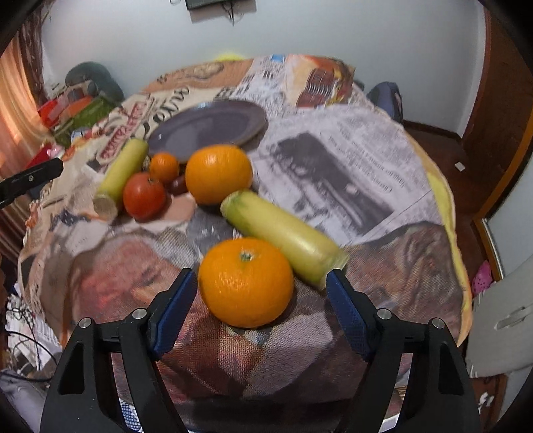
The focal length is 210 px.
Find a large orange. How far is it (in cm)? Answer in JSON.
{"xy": [246, 281], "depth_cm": 11.2}
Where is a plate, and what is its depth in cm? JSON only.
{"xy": [207, 130], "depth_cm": 29.7}
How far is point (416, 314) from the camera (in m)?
0.118
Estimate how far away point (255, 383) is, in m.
0.102
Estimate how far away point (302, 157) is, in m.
0.243
